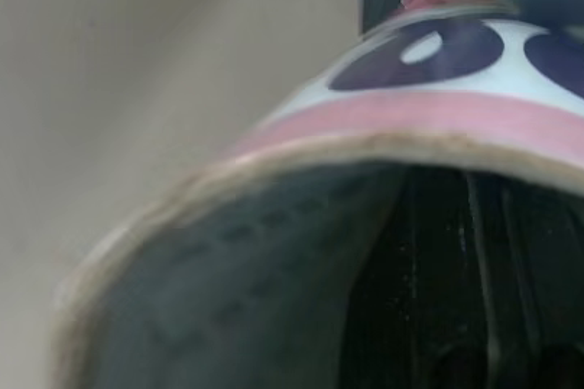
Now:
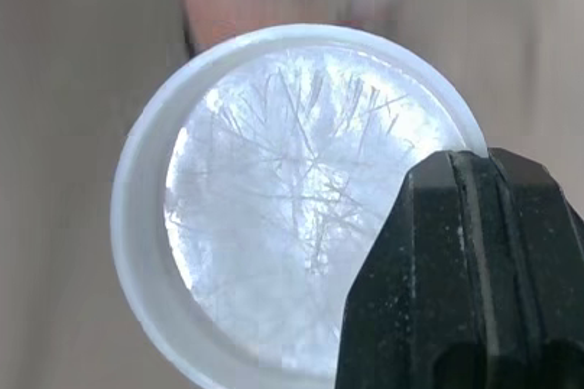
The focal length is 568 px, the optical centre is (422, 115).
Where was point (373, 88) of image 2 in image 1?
moved
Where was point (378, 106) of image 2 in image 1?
moved
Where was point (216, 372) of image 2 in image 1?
moved
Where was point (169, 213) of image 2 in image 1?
moved
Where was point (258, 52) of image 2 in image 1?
moved
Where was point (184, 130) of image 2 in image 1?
moved
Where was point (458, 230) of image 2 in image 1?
on the gripper
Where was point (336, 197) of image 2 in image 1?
out of view
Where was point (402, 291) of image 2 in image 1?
on the gripper
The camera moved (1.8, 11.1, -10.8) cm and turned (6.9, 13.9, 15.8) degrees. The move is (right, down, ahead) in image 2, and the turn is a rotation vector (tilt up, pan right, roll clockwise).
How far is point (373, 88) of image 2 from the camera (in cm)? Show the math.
In image 1: it moved, so can't triangulate
Estimated depth: about 10.8 cm
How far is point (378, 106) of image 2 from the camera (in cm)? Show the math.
In image 1: it moved, so can't triangulate
Estimated depth: about 10.8 cm
